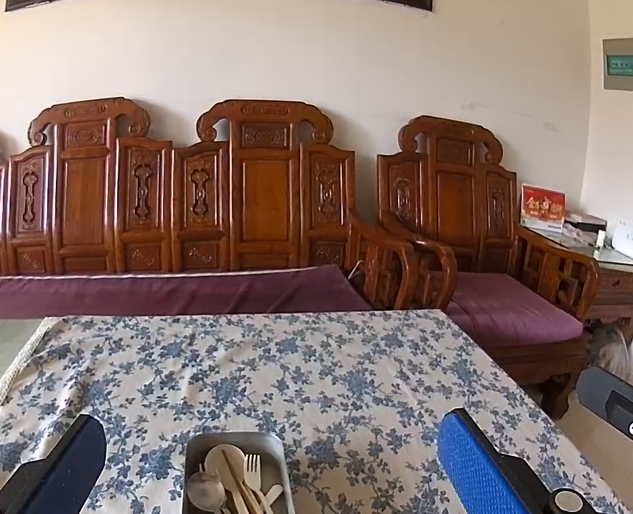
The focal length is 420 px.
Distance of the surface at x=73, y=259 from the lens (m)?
1.42 meters
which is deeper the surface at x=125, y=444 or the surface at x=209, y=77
the surface at x=209, y=77
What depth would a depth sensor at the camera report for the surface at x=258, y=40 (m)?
1.48 meters
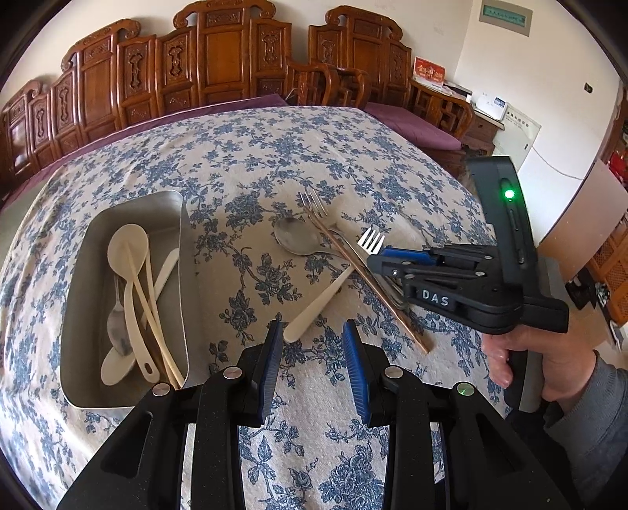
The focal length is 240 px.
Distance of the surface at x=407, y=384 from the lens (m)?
0.07 meters
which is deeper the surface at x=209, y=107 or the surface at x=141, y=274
the surface at x=209, y=107
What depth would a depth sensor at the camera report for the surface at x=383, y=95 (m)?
1.19 meters
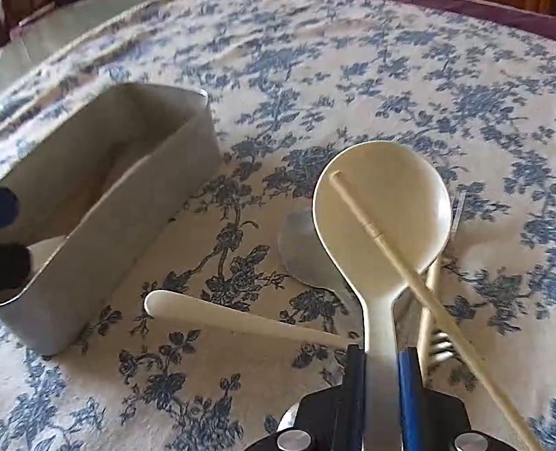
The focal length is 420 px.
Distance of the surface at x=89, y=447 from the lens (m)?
0.18 meters
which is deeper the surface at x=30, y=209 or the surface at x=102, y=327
the surface at x=30, y=209
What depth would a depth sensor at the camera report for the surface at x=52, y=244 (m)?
0.27 meters
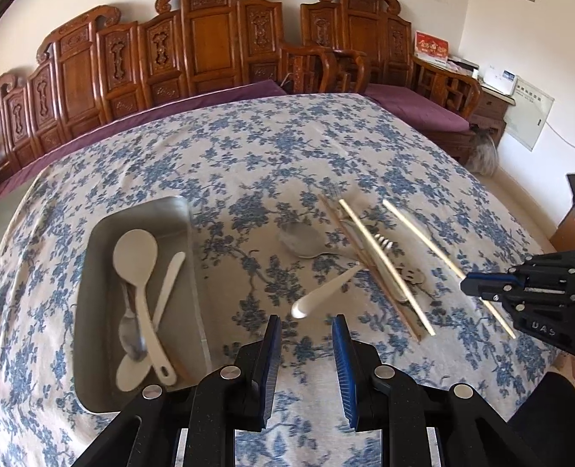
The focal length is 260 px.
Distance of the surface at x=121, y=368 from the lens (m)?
0.17 meters
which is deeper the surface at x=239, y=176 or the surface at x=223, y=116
the surface at x=223, y=116
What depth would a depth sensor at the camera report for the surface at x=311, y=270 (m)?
0.26 meters
